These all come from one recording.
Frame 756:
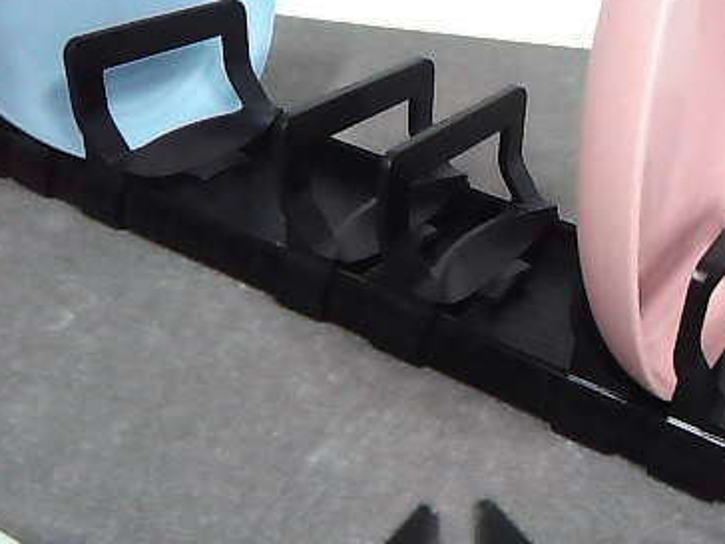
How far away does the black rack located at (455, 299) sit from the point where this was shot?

Approx. 34.8 centimetres

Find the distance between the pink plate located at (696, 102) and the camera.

Approx. 33.3 centimetres

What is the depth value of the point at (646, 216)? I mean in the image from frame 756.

Approx. 31.4 centimetres

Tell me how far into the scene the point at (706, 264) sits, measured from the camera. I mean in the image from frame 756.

Approx. 26.8 centimetres

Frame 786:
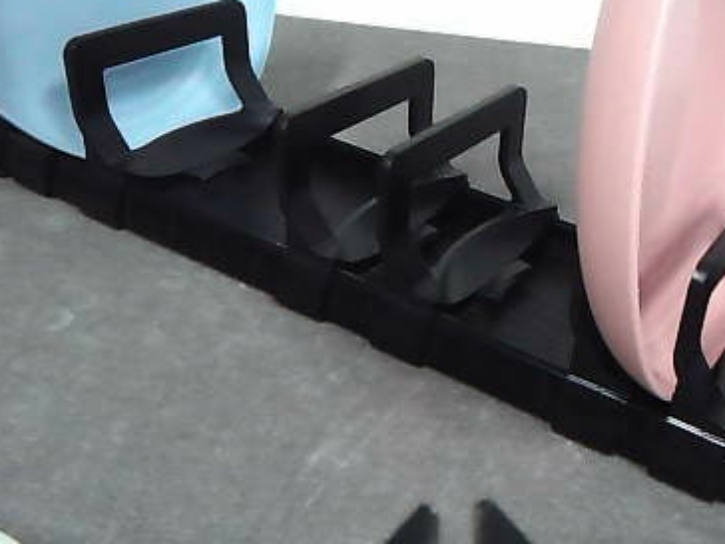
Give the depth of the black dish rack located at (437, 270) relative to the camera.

Approx. 34.5 centimetres

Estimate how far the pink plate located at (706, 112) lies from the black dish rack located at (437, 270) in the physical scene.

Approx. 12.1 centimetres

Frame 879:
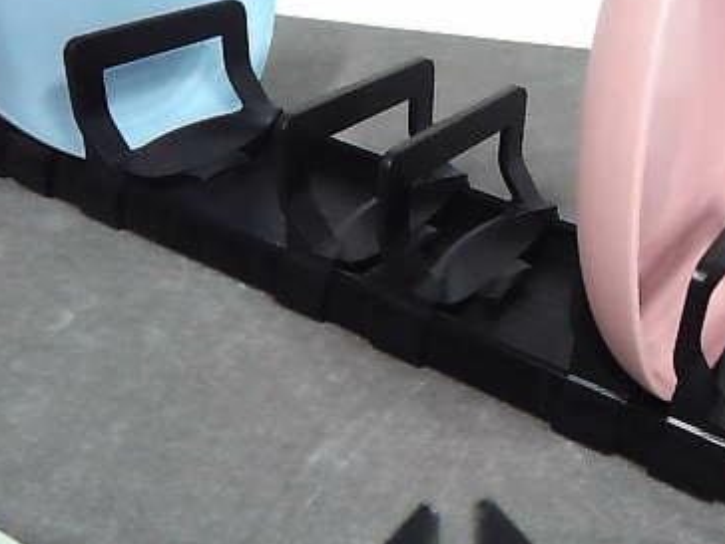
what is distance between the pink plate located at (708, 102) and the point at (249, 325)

Approx. 19.7 centimetres

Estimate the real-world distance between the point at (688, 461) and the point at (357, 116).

Approx. 19.1 centimetres

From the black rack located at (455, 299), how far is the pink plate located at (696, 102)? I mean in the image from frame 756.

Approx. 11.8 centimetres

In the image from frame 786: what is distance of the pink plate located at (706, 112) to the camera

Approx. 34.1 centimetres

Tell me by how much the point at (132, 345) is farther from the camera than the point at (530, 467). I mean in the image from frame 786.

Approx. 5.0 centimetres

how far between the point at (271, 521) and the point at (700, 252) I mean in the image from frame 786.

Approx. 19.7 centimetres

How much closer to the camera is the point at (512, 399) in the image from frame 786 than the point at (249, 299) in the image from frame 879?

5.4 centimetres

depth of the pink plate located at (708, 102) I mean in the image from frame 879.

Approx. 34.0 centimetres

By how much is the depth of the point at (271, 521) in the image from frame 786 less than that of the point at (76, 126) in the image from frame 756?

14.8 centimetres

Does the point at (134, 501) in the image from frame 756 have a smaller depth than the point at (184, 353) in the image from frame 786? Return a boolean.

True

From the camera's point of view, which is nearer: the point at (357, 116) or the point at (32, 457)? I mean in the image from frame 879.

The point at (32, 457)

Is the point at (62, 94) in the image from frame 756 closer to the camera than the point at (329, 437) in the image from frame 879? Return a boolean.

False

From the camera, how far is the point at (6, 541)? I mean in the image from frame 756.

Approx. 22.7 centimetres

